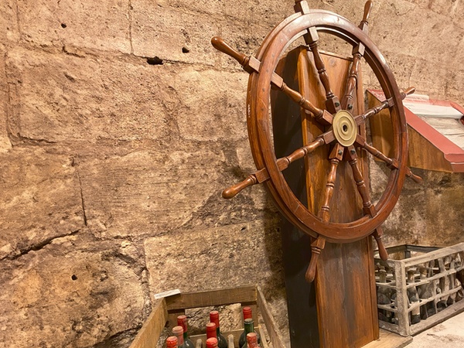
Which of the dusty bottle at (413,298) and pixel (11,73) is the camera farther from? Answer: The dusty bottle at (413,298).
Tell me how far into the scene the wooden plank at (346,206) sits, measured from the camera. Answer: About 1.75 m.
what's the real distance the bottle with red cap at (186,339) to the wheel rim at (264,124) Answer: About 0.82 m.
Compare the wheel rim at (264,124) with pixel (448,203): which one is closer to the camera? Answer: The wheel rim at (264,124).
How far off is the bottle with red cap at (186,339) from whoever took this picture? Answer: About 1.55 m.
